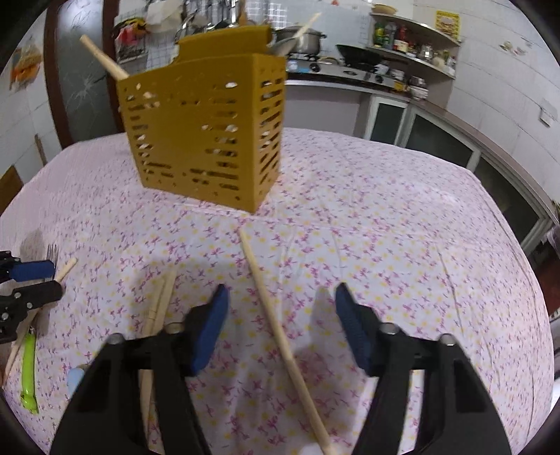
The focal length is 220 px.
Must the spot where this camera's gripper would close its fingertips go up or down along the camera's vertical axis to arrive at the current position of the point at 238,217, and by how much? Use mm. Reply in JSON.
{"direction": "up", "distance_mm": 47}

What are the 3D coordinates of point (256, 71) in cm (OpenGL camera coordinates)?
(-1.6, 10.0, -10.9)

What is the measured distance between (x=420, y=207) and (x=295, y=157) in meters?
0.162

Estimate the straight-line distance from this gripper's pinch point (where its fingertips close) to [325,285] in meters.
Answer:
0.032

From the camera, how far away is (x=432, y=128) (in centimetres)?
91.7

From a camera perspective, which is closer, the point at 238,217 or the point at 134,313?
the point at 134,313

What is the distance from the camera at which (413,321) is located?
12.0 cm

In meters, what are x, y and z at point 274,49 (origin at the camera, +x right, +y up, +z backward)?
(-0.005, 0.139, -0.122)

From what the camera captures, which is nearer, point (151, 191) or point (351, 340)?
point (351, 340)

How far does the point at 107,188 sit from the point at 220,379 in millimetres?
261

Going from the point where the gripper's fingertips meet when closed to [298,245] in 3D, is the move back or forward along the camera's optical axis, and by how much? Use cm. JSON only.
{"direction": "forward", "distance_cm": 3.5}

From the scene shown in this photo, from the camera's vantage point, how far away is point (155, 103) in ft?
0.444

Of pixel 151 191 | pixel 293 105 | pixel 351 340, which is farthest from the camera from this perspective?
pixel 293 105

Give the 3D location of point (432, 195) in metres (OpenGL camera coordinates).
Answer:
(0.193, 0.045, -0.224)

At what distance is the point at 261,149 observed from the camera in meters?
0.166

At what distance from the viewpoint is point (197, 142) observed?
0.507 ft

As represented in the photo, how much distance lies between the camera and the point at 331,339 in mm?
115

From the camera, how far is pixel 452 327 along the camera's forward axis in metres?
0.112

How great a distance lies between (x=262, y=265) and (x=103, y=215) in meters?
0.187

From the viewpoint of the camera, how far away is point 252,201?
181 mm

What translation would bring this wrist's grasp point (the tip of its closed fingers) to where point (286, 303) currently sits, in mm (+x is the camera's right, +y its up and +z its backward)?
(3, -10, -2)

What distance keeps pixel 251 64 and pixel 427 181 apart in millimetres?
267

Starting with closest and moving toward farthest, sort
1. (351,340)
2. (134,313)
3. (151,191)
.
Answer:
1. (351,340)
2. (134,313)
3. (151,191)

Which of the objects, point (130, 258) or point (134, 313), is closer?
point (134, 313)

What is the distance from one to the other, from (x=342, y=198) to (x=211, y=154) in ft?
0.426

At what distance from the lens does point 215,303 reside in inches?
3.82

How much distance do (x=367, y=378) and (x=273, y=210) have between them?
152 mm
